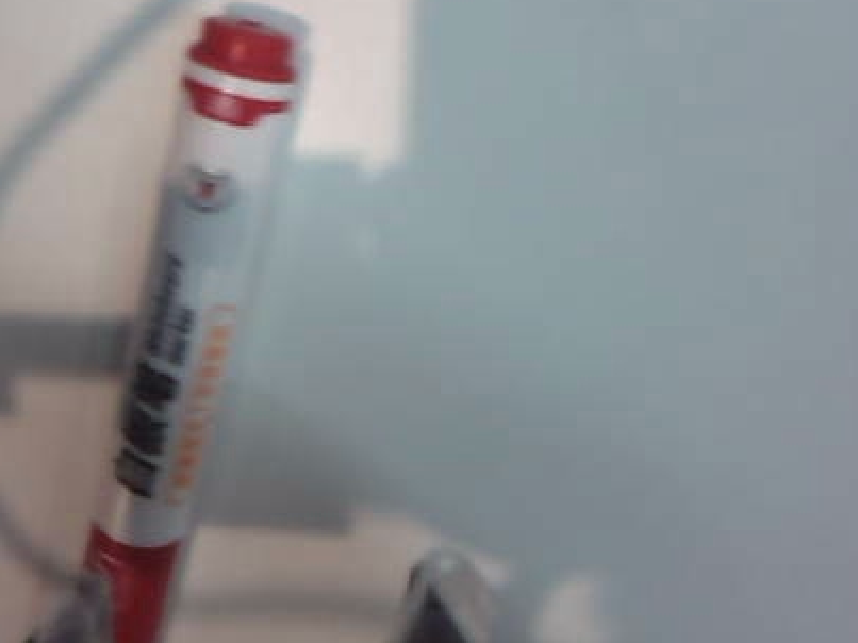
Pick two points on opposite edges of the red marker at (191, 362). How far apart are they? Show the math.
True span ≈ 1.4 cm
Opposite edges: (134, 351), (223, 369)
Span in pixels = √((223 − 134)² + (369 − 351)²) = 91 px
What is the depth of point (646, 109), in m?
0.137
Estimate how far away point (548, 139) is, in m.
0.140
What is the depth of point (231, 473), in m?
0.161
